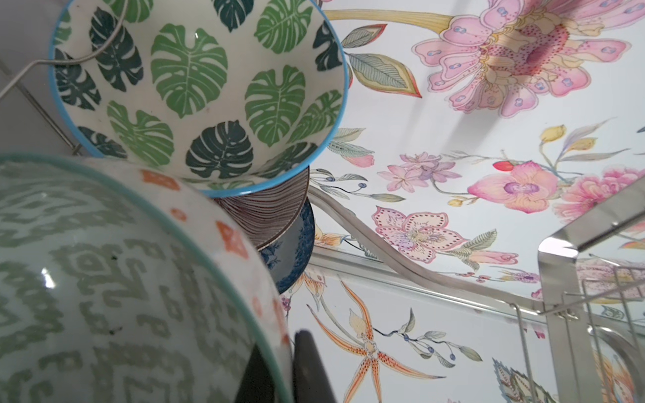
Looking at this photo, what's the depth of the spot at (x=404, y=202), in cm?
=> It's 52.5cm away.
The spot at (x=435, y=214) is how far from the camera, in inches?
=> I'd estimate 20.9in.
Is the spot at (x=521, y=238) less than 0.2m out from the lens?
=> No
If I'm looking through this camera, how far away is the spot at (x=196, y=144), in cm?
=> It's about 16.4cm away.
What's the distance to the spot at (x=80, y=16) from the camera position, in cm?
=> It's 11.6cm away.
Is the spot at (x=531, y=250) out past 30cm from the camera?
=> Yes
